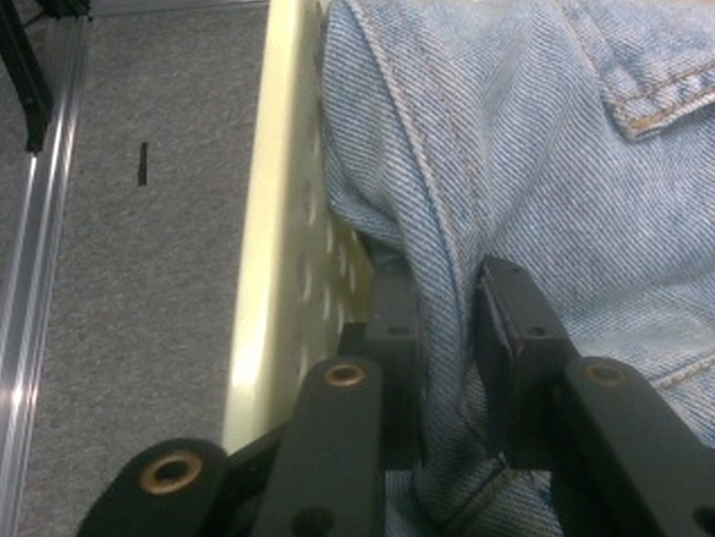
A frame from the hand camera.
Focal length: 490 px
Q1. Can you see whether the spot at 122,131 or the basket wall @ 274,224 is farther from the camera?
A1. the spot at 122,131

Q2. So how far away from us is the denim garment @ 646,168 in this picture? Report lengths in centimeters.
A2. 8.9 cm

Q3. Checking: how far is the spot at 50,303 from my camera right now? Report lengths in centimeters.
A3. 92.6 cm

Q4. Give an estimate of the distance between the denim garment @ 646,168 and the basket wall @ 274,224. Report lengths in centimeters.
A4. 7.0 cm

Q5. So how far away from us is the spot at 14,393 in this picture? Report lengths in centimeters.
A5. 88.4 cm

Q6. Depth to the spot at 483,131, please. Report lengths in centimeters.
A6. 8.7 cm

